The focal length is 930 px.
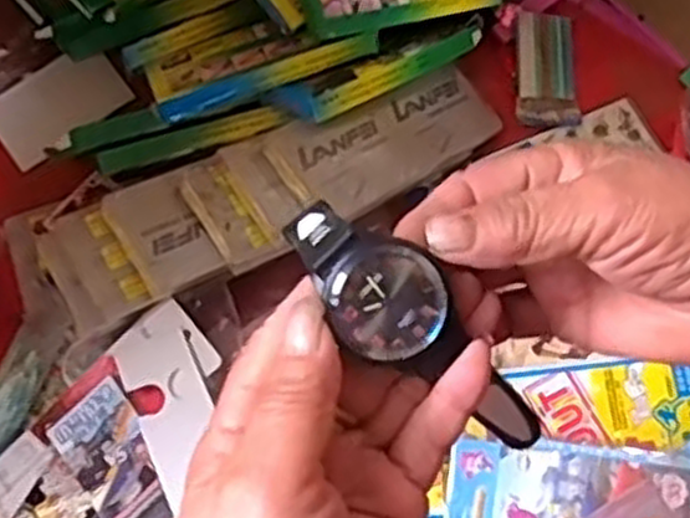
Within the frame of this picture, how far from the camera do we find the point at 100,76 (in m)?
0.883

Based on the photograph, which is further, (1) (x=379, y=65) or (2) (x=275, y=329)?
(1) (x=379, y=65)

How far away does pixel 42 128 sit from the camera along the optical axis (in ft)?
2.850

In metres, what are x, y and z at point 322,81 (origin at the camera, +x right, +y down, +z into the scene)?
(-0.018, -0.145, 0.757)

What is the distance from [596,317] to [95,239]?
0.493 metres

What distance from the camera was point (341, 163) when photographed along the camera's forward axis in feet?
2.418

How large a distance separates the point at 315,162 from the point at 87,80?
279mm

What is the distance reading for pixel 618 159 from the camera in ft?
0.938

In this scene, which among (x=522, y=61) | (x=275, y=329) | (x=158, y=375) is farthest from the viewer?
(x=522, y=61)

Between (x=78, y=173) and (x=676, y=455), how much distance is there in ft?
1.789

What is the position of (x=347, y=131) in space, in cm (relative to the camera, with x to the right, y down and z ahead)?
(0.3, -10.4, 75.2)

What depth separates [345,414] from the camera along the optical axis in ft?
0.964

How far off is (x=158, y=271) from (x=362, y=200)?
0.163 m

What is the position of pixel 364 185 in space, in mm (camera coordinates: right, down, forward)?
(16, -59, 739)

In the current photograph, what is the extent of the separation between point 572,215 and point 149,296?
1.615 ft

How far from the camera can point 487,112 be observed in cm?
83.0

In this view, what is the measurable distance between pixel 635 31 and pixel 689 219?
62.8 cm

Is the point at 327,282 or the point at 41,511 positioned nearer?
the point at 327,282

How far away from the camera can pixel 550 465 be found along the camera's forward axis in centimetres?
63.9

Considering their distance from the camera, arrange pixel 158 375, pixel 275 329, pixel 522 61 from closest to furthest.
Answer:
pixel 275 329
pixel 158 375
pixel 522 61

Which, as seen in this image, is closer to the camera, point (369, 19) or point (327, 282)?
point (327, 282)

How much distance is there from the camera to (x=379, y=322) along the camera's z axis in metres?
0.284

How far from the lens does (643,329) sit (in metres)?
0.300
